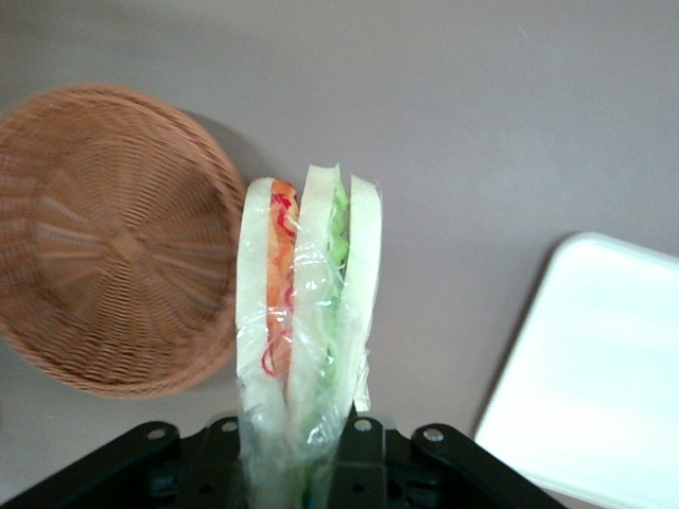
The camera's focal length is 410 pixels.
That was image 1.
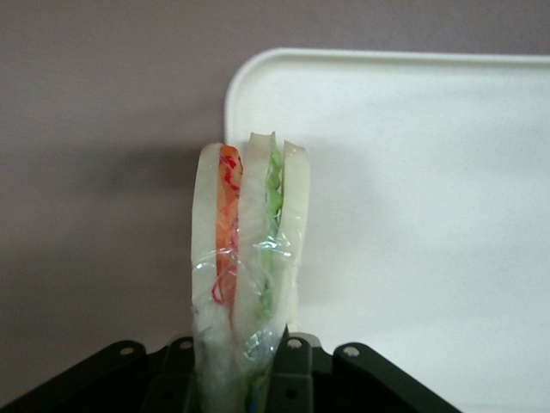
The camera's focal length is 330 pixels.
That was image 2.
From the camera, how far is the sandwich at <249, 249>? 0.119 meters.
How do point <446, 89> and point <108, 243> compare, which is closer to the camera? Point <446, 89>.
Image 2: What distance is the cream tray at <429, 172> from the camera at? 0.212 meters.
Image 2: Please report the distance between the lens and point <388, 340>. 0.243 meters.
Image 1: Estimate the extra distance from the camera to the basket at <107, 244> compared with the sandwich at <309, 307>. 0.298 meters.
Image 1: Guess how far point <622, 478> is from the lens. 0.436 meters.
